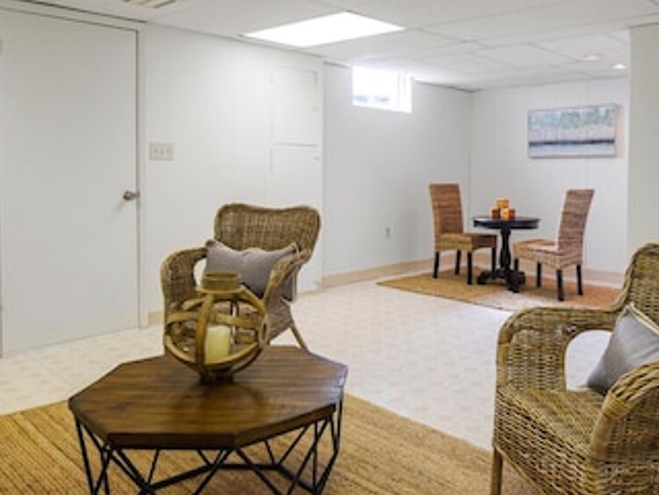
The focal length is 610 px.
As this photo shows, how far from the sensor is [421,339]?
437 centimetres

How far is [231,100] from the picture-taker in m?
5.10

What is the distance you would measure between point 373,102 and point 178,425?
526cm

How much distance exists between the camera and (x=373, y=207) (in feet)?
21.9

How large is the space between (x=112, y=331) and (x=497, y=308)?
3056 mm

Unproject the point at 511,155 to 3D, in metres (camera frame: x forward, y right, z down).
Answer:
(7.34, 2.32, -1.16)

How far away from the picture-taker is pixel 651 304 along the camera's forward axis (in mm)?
2128

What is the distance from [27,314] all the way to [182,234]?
1.16 m

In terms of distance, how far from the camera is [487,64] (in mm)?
5733

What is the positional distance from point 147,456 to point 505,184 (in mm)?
5837

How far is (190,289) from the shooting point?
3.60 metres

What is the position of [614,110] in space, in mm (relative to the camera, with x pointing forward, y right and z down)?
(6267, 3178, -1520)

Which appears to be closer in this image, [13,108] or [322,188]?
[13,108]

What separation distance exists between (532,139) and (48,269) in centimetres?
530

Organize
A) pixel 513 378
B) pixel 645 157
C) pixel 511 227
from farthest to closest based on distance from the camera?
1. pixel 511 227
2. pixel 645 157
3. pixel 513 378

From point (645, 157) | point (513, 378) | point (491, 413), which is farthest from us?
point (645, 157)

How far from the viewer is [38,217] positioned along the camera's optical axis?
4280mm

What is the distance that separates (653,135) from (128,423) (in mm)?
3794

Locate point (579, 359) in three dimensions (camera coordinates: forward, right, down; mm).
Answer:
(3801, 1624, 719)

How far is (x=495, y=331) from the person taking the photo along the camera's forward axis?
14.7 ft

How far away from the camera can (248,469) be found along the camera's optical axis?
2385 mm

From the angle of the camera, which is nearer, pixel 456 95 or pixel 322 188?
pixel 322 188

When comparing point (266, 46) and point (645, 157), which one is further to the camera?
point (266, 46)
